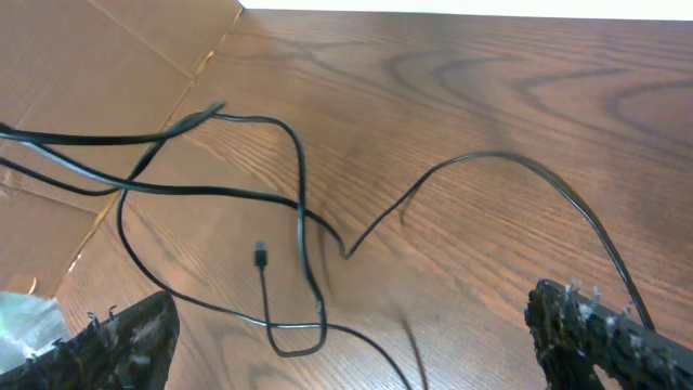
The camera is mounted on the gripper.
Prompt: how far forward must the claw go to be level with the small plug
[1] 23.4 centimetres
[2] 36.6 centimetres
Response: [2] 36.6 centimetres

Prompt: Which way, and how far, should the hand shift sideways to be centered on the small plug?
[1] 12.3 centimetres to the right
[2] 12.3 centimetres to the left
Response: [2] 12.3 centimetres to the left

